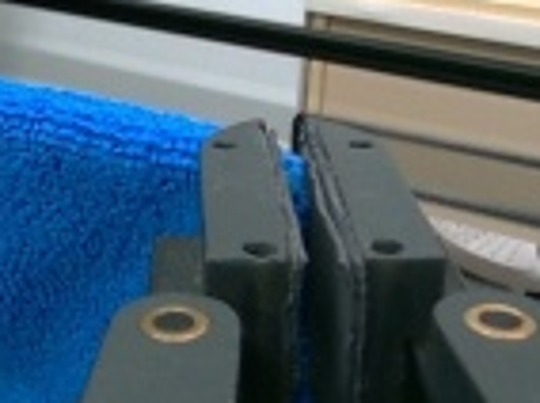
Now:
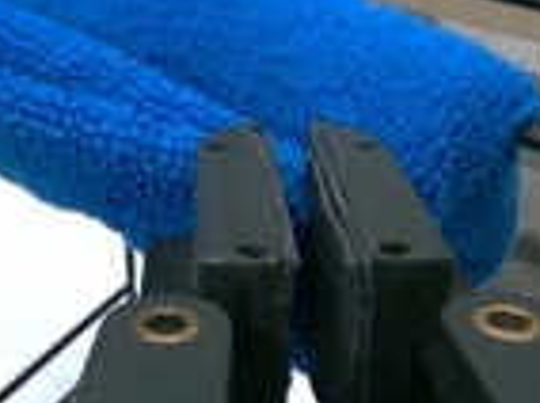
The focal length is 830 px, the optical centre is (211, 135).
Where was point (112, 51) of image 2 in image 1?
hidden
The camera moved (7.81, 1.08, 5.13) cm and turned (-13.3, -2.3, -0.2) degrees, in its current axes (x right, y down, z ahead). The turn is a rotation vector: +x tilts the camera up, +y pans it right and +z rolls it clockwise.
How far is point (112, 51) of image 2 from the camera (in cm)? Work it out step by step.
In image 1: hidden, so can't triangulate
Estimated depth ≈ 12.9 cm
